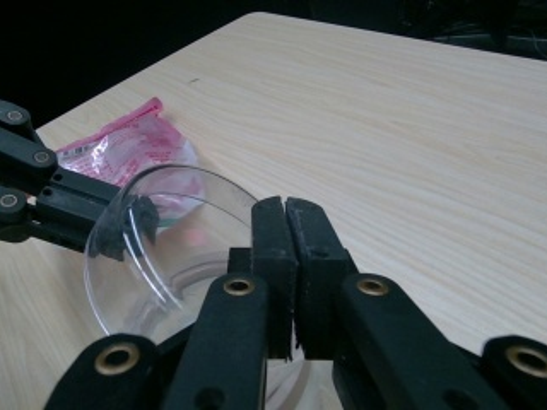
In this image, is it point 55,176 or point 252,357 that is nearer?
point 252,357

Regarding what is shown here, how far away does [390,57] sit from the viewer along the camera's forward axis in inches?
18.30

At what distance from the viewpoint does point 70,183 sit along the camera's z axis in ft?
0.455

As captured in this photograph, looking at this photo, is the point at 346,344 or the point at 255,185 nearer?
the point at 346,344

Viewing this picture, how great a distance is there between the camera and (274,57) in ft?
1.684

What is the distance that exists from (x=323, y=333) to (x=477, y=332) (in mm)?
187

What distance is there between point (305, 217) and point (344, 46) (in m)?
0.468

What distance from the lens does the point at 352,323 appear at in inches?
2.58

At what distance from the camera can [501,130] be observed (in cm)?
34.2

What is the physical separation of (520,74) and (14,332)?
1.717 feet

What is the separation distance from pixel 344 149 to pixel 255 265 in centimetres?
29.4

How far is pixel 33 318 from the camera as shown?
0.897ft

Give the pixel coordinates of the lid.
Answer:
(163, 248)

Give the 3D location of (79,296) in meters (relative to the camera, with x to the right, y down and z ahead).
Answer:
(-0.153, 0.072, 0.282)

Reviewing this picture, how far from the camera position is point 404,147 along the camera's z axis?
34.4cm

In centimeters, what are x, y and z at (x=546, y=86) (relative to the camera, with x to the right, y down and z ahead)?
(26.5, -11.6, 37.6)

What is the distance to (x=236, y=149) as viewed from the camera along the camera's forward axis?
381 mm

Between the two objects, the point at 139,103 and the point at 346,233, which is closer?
the point at 346,233
